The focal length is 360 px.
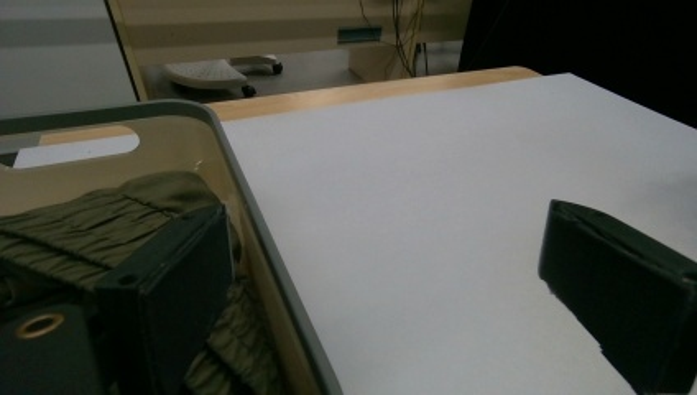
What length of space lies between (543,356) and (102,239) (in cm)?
25.2

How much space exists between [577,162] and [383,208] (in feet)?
0.839

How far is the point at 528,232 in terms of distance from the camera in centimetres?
31.3

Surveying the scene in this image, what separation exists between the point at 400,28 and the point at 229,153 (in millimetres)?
1583

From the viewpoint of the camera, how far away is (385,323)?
0.236m

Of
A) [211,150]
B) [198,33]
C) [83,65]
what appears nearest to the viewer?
[211,150]

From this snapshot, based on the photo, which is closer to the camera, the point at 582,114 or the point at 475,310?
the point at 475,310

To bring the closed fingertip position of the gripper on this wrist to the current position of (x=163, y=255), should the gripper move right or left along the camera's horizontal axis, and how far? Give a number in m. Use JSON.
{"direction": "left", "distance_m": 0.044}

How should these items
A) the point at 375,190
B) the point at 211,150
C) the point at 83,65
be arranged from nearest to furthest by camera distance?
1. the point at 211,150
2. the point at 375,190
3. the point at 83,65

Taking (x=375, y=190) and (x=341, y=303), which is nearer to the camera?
(x=341, y=303)

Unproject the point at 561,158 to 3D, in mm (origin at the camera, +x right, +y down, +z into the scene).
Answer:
(249, -46, 416)

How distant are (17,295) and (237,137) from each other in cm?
28.8

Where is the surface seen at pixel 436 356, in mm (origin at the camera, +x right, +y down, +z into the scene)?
(54, 98, 221)

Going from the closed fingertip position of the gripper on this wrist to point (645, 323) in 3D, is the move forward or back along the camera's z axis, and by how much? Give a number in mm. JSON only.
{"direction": "back", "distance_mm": 48}

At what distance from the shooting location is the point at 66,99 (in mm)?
1207

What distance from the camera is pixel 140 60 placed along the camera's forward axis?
4.153 feet

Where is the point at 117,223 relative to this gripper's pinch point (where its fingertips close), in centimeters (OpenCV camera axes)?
(-11.0, 0.3, 4.0)

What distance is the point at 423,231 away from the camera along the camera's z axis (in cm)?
30.6

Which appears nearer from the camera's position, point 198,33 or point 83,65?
point 83,65

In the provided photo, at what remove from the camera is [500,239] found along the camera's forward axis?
0.305 m

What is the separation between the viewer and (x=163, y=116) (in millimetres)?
260

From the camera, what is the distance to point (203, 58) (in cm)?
136.3

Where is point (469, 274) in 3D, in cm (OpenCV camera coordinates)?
(9.2, 5.8, 27.3)

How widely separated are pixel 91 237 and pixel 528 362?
0.246 metres

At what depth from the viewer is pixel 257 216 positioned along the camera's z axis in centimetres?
17.5

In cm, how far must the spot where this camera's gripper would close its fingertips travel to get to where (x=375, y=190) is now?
23.2

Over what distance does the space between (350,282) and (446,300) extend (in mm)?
69
